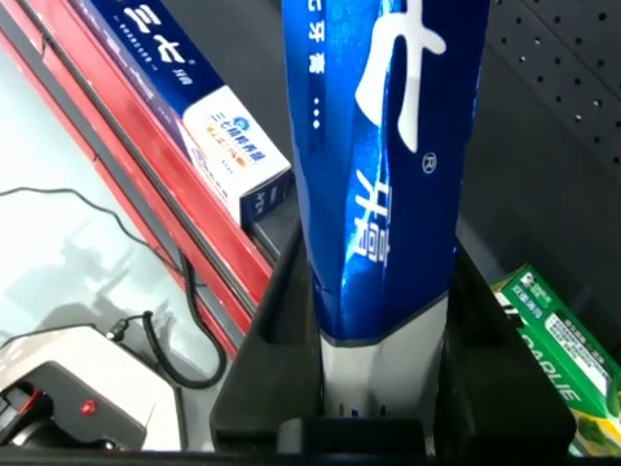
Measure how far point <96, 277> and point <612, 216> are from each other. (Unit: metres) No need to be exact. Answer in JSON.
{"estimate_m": 1.18}
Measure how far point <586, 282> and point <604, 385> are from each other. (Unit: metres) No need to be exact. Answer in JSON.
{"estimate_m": 0.10}
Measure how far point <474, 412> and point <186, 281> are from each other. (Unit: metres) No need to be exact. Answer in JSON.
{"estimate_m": 1.04}
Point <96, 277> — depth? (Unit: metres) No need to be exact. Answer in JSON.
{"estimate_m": 1.18}
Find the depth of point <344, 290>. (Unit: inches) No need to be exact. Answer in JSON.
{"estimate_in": 3}
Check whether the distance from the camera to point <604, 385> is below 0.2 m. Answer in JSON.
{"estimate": false}
